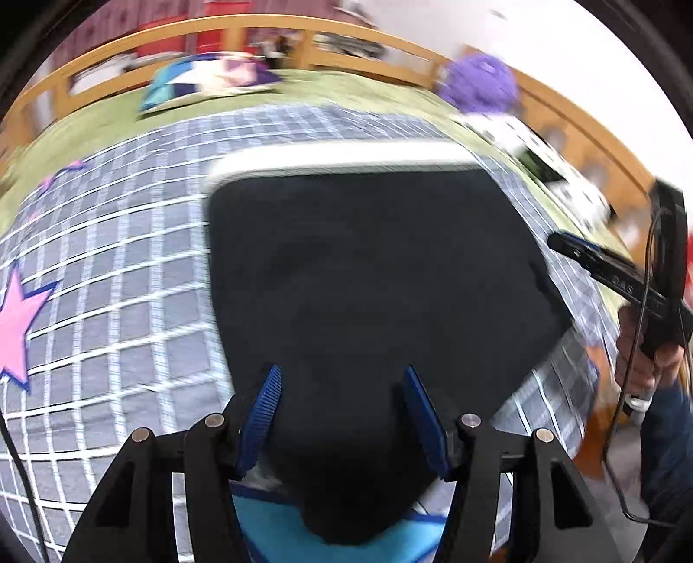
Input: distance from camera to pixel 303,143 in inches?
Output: Looks like 13.1 in.
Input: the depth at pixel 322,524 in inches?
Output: Pixel 322,524 sits about 4.1 in away.
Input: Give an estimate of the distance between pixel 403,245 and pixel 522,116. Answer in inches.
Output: Close to 49.8 in.
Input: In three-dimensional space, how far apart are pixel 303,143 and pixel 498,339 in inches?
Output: Approximately 13.5 in.
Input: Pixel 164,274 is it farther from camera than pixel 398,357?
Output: Yes
